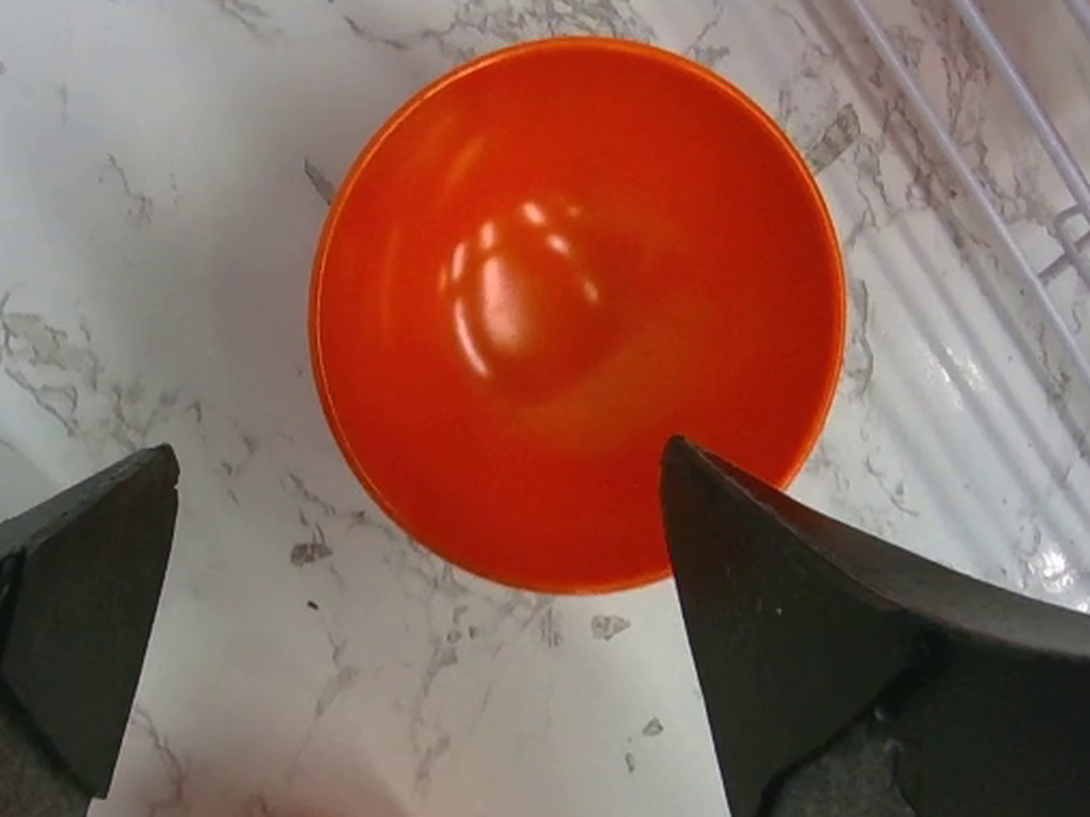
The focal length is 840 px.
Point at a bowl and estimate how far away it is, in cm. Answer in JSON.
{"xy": [578, 264], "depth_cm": 20.6}
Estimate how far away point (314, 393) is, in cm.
21.8
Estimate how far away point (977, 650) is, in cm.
6.3
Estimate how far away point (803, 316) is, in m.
0.183
